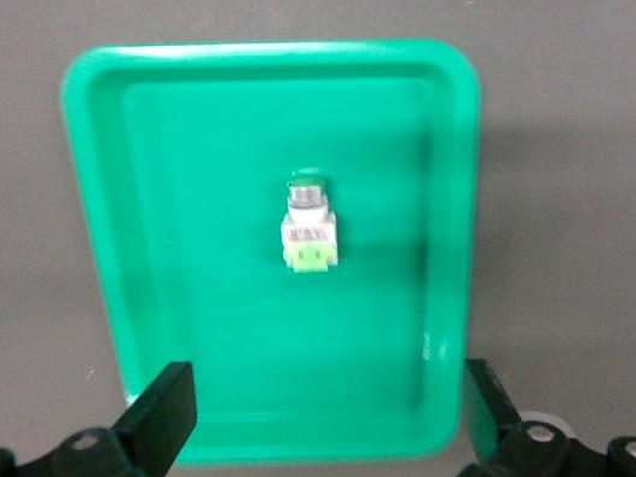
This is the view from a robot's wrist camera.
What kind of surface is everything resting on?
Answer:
A plain grey surface
Which way, up or down in its own camera frame, should the end effector shift to point directly at the glossy green tray at (97,233)?
Answer:
Up.
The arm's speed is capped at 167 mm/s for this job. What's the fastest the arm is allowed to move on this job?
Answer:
The arm may move at up to 167 mm/s.
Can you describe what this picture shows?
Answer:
Seen from above, a small white part with a metal collar and a light green base sits in a shallow green tray, with two black gripper fingers at the lower corners.
Find the gripper-frame vertical offset from the pointing axis to the white-bodied green button at (307,230). Answer in cm.
Answer:
You need 3.8 cm up.
Relative to my gripper, is the white-bodied green button at (307,230) on the left or the right?
Answer:
Confirmed: left.
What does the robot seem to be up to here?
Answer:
It seems to be getting ready to pick up a small part, or to have just put it down.
how far till the fingertips are even with the glossy green tray at (97,233)
Answer in cm.
Answer:
Estimated 16.2 cm.
